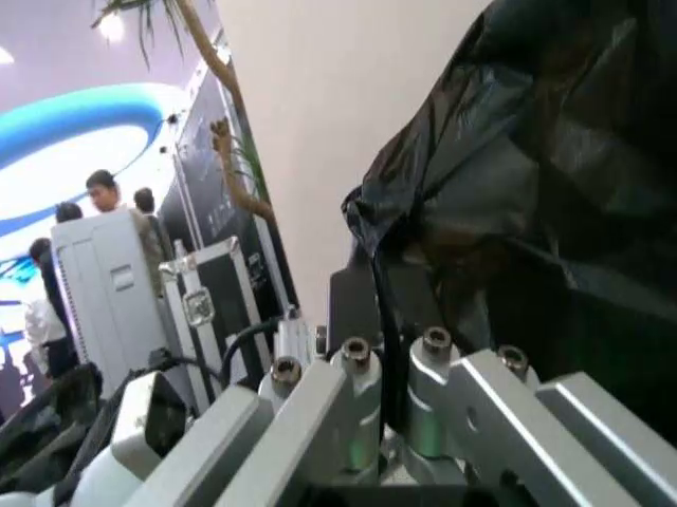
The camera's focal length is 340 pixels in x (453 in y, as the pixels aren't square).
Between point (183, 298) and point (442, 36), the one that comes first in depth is point (442, 36).
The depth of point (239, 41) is 64.7cm.
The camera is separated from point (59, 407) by 82.4cm.
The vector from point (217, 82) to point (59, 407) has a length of 106.8cm.
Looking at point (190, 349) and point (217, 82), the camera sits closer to point (190, 349).
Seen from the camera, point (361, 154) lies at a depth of 48.7cm.
